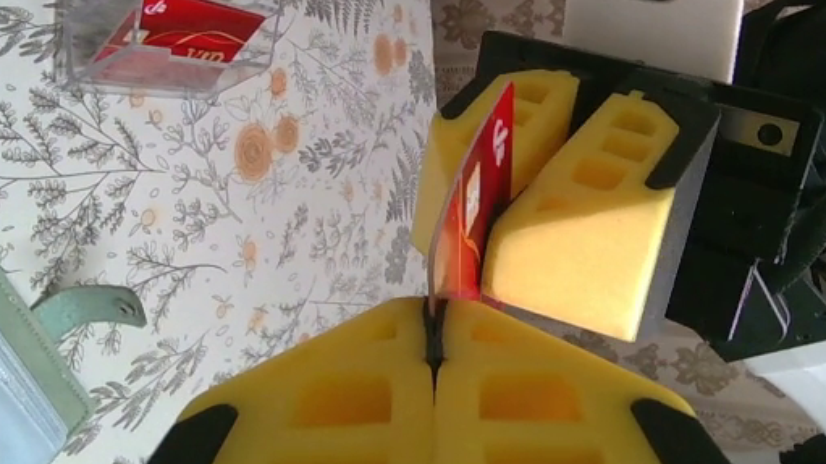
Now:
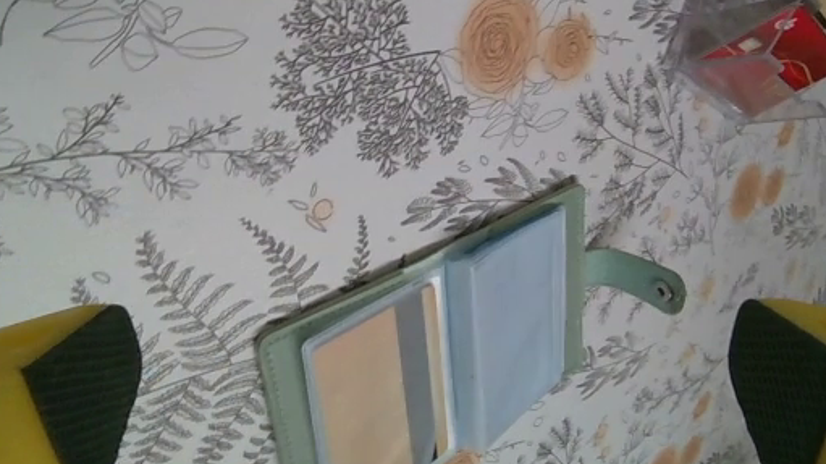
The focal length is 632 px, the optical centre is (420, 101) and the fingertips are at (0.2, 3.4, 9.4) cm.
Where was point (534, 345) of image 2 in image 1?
out of view
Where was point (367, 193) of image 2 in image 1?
out of view
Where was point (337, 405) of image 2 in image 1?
out of view
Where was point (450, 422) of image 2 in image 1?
out of view
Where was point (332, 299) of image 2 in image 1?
out of view
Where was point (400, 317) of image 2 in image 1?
out of view
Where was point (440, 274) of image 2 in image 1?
out of view
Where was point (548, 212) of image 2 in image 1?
out of view
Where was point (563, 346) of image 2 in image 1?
[51, 409]
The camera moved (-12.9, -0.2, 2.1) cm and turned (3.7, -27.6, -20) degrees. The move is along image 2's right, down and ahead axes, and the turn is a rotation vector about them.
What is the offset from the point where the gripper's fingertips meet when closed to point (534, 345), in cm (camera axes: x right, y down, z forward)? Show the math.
In image 1: out of view, so can't triangulate
Estimated depth ~ 28.0 cm
Right of the camera = (x - centre x) * depth / focal length = (534 - 420) * 28.0 / 632 = 5.1 cm
Down from the camera = (y - centre y) * depth / focal length = (345 - 101) * 28.0 / 632 = 10.8 cm
Offset = (right, down, depth) - fingertips = (5.1, 10.8, 28.0) - (0.2, 3.4, 9.4) = (4.9, 7.4, 18.6) cm
Is that point where the fingertips would close? no
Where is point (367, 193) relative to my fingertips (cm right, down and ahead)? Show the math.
In image 1: out of view, so can't triangulate
Estimated depth ~ 21.9 cm
Right of the camera = (x - centre x) * depth / focal length = (367 - 420) * 21.9 / 632 = -1.8 cm
Down from the camera = (y - centre y) * depth / focal length = (193 - 101) * 21.9 / 632 = 3.2 cm
Offset = (right, down, depth) - fingertips = (-1.8, 3.2, 21.9) - (0.2, 3.4, 9.4) = (-2.0, -0.2, 12.5) cm
Is that point where the fingertips would close? no
